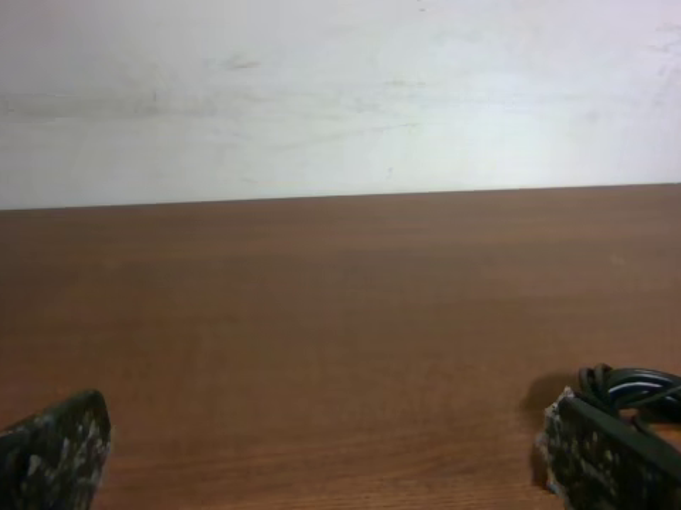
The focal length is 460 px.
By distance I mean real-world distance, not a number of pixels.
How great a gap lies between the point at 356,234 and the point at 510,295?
0.608 ft

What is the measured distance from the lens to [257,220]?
56.4cm

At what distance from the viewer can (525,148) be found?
627mm

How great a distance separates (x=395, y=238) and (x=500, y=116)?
0.234 metres

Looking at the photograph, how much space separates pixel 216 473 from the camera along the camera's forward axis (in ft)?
0.881

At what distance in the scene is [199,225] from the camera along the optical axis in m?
0.552

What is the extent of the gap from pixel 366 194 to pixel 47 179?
413 millimetres

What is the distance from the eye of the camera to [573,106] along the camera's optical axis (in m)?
0.606

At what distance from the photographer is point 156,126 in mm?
565

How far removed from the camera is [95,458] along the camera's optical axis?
9.0cm

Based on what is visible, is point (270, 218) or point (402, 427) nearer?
point (402, 427)

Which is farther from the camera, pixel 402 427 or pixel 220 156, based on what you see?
pixel 220 156

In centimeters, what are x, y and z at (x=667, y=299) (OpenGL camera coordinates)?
(30.2, -4.1, -42.2)

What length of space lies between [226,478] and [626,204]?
1.948 ft

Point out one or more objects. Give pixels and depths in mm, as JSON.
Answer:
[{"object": "plain pale wall", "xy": [311, 85], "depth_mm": 561}]

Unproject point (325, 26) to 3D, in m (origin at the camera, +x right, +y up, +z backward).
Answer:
(-0.017, 0.265, -0.531)

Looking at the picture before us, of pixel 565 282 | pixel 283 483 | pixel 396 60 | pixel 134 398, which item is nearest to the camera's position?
pixel 283 483

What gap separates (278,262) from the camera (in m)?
0.477
